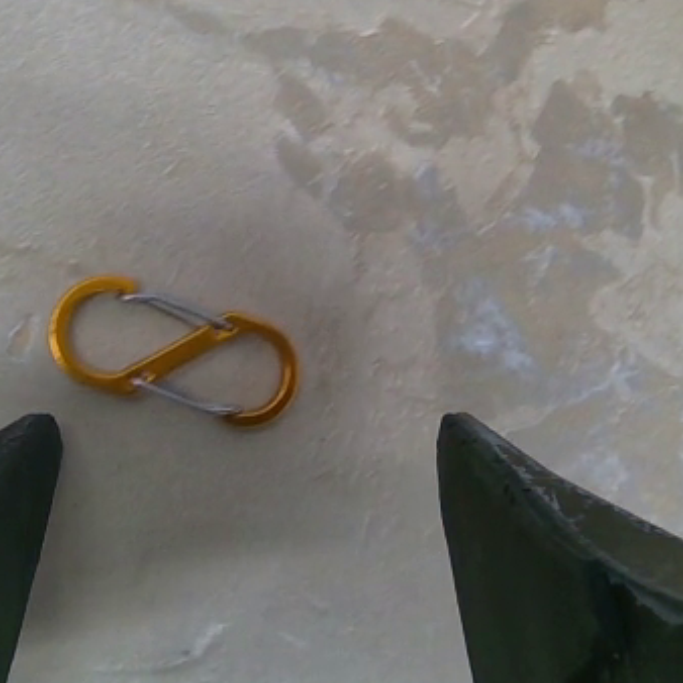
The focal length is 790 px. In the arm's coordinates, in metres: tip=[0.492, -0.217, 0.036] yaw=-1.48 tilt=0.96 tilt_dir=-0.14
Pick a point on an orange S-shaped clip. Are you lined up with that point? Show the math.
Orange S-shaped clip: at (172, 354)
Where the gripper would land if lowered straight down: (223, 426)
Error right in the image: about -0.011 m
Error up in the image: about 0.014 m
Image right, in the arm's axes = (cos(yaw), sin(yaw)) = (cos(-1.48), sin(-1.48)) = (0.091, -0.996)
Image up, in the arm's axes = (-sin(yaw), cos(yaw)) = (0.996, 0.091)
Move = error right * image right + error up * image up = -0.011 * (0.091, -0.996) + 0.014 * (0.996, 0.091) = (0.013, 0.012) m
New position = tip + move = (0.492, -0.217) + (0.013, 0.012) = (0.505, -0.205) m
Distance to move = sqrt(0.013^2 + 0.012^2) = 0.018 m
Lined up (within 0.02 m)? 0.018 < 0.02, so yes
